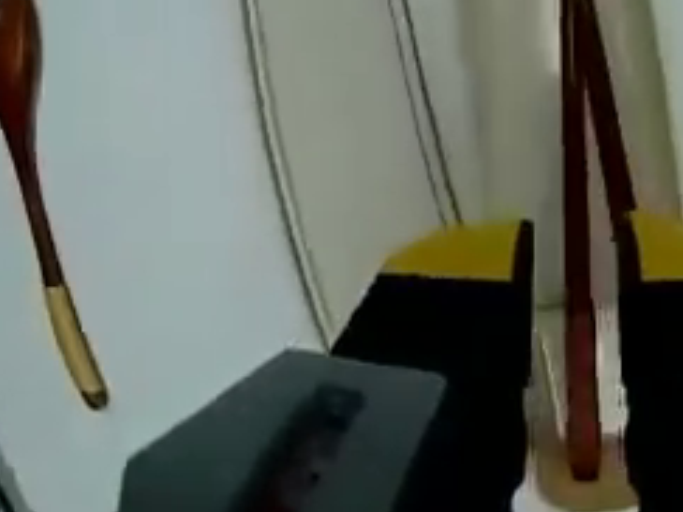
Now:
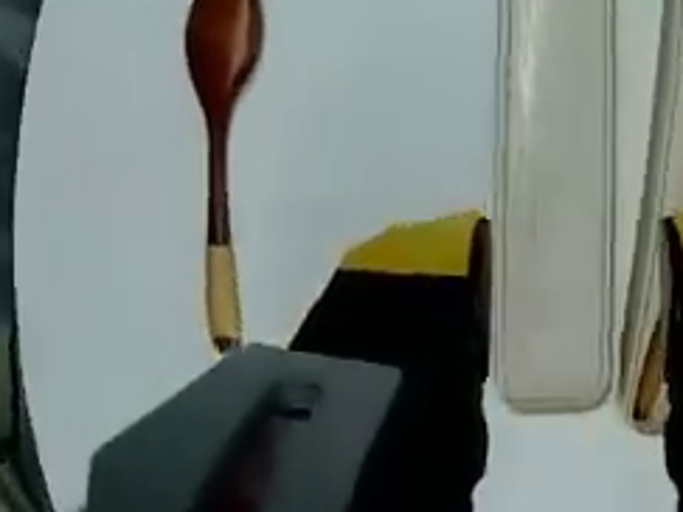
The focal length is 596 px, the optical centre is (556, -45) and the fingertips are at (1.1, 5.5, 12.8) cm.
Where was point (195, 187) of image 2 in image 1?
[27, 226]
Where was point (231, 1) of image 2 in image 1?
[13, 16]
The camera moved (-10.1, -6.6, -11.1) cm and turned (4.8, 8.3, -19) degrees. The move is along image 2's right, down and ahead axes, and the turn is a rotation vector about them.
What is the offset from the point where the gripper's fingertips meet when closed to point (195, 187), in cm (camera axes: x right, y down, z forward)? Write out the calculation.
Same point in image 1: (27, 226)
Lens distortion: too large to triangulate
Depth ≈ 22.3 cm
Right of the camera ≈ -16.7 cm
Down from the camera ≈ 10.7 cm
Offset = (right, down, depth) - fingertips = (-16.7, 10.7, 22.3) - (1.1, 5.5, 12.8) = (-17.8, 5.2, 9.5) cm
Between the fingers? no
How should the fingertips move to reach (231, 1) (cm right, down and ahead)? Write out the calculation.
Same point in image 1: (13, 16)
Lens distortion: too large to triangulate
Depth ≈ 24.6 cm
Right of the camera ≈ -15.1 cm
Down from the camera ≈ 2.1 cm
Offset = (right, down, depth) - fingertips = (-15.1, 2.1, 24.6) - (1.1, 5.5, 12.8) = (-16.2, -3.4, 11.8) cm
Between the fingers? no
